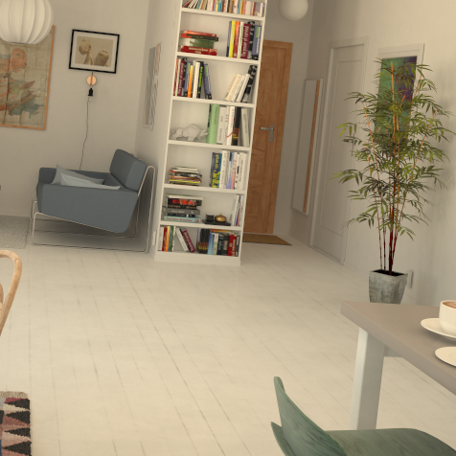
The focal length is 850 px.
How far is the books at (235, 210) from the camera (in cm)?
709.8
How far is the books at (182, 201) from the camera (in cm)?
701.1
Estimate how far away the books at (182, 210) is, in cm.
701.0
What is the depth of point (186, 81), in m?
6.94
